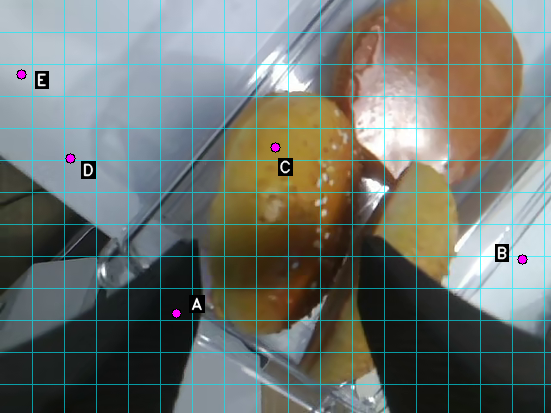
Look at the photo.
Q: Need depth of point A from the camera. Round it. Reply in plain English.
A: The picture puts point A at a depth of 10 cm.
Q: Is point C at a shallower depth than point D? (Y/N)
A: Y
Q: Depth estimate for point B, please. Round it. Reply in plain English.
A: The depth of point B is 26 cm.
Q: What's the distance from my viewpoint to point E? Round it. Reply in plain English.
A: Point E lies at roughly 16 cm from the camera.
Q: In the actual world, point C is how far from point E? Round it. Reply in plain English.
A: From point C to point E it is 11 cm.
